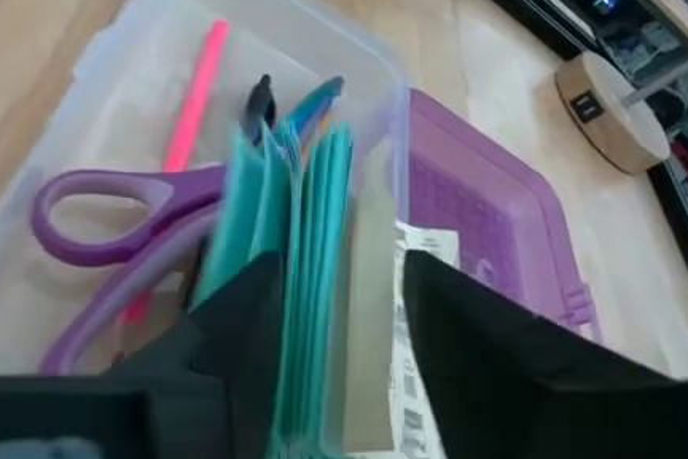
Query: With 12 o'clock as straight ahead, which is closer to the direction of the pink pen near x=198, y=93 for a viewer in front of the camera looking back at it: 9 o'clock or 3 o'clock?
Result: 3 o'clock
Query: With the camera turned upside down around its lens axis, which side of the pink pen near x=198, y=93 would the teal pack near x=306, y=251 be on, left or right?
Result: left
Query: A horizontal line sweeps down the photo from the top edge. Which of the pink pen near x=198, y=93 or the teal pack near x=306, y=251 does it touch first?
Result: the pink pen
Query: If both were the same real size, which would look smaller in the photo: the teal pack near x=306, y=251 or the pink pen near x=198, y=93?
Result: the pink pen
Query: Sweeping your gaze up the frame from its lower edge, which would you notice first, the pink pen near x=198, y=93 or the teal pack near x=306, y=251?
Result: the teal pack
